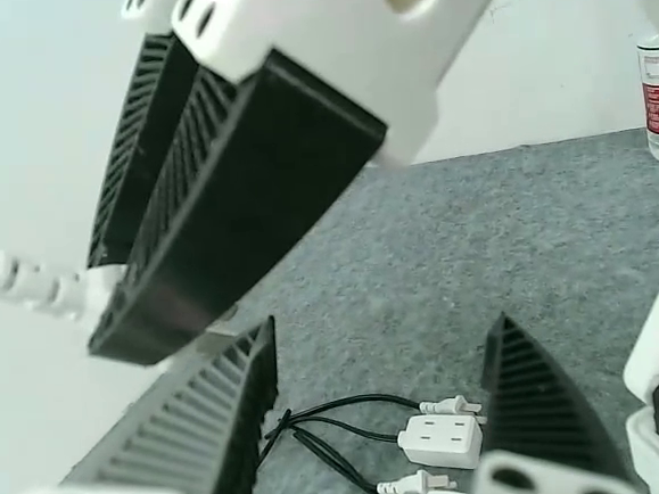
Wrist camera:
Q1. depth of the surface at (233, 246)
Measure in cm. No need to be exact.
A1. 8 cm

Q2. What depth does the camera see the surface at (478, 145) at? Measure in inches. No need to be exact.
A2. 28 in

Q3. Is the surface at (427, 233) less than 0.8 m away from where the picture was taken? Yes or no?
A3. yes

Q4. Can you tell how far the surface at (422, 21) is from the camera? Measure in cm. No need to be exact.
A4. 7 cm

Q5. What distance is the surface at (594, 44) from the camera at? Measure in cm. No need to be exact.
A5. 55 cm

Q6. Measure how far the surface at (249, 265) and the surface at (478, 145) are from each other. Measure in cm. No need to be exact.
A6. 67 cm

